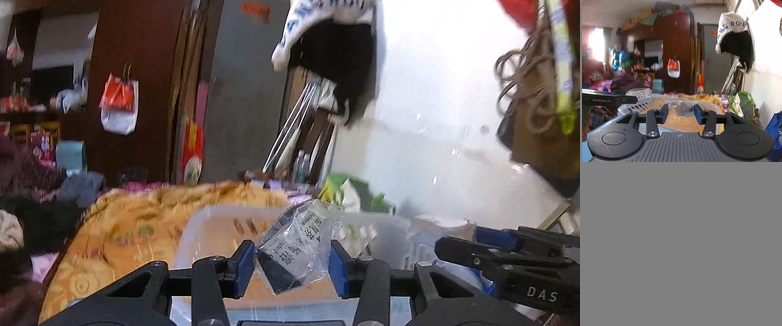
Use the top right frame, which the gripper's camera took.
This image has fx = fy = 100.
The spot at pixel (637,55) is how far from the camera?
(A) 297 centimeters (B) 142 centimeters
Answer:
A
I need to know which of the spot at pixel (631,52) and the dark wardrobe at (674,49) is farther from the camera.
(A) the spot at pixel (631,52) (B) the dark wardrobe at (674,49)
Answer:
A
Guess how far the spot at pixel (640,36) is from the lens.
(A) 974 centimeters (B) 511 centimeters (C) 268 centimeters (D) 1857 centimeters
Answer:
C
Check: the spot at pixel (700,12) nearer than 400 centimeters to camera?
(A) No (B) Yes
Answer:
B
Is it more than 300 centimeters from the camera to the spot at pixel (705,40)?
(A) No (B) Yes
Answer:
A
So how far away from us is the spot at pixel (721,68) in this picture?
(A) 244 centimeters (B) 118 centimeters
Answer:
A
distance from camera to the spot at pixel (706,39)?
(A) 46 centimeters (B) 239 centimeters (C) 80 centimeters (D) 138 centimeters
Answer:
B
